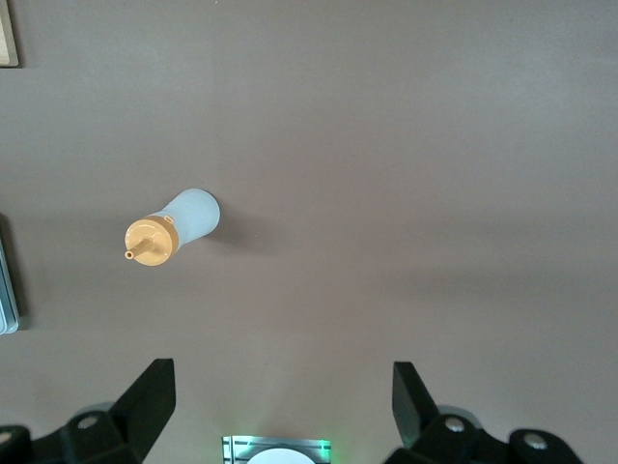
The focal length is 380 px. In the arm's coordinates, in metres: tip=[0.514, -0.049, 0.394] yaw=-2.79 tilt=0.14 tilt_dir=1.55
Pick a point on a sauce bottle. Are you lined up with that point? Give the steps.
Sauce bottle: at (174, 227)
Spot straight below the gripper: (315, 207)
Gap right in the picture ≈ -0.152 m
Gap up in the picture ≈ 0.005 m, ignoring height (the point only appears below the landing spot because of the viewpoint)
Picture right, in the arm's axes = (cos(yaw), sin(yaw)) = (cos(-2.79), sin(-2.79)) = (-0.939, -0.344)
Picture up, in the arm's axes = (-sin(yaw), cos(yaw)) = (0.344, -0.939)
Move = gap right · picture right + gap up · picture up = -0.152 · (-0.939, -0.344) + 0.005 · (0.344, -0.939) = (0.144, 0.048) m
Goal = tip + move = (0.514, -0.049) + (0.144, 0.048) = (0.658, -0.001) m
Distance to move = √(0.144² + 0.048²) = 0.152 m
Lined up (within 0.02 m)? 0.152 ≥ 0.02, so no
